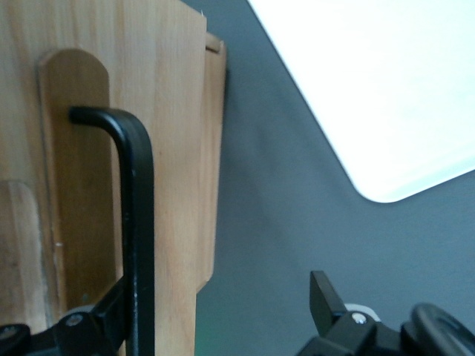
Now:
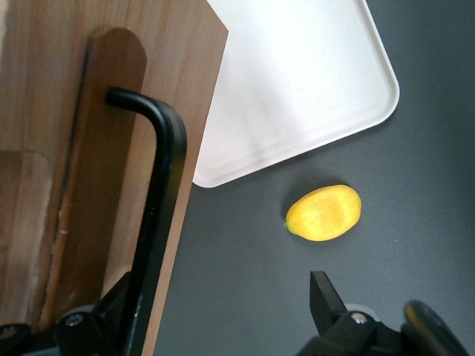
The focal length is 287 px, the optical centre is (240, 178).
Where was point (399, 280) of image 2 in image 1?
out of view
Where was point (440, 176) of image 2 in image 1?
out of view
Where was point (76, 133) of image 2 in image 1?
moved
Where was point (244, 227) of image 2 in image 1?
[434, 240]
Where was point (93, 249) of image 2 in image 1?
moved
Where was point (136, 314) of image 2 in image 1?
on the gripper
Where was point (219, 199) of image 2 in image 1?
[397, 211]
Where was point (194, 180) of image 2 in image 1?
[362, 194]
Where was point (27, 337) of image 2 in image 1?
on the gripper
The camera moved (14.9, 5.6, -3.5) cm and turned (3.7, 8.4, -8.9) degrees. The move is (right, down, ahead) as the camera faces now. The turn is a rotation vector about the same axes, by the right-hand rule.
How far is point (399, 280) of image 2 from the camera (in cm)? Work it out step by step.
Match in image 1: out of view, so can't triangulate
Estimated depth ≈ 32.5 cm
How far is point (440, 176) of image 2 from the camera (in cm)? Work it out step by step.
Match in image 1: out of view, so can't triangulate
Estimated depth ≈ 30.5 cm
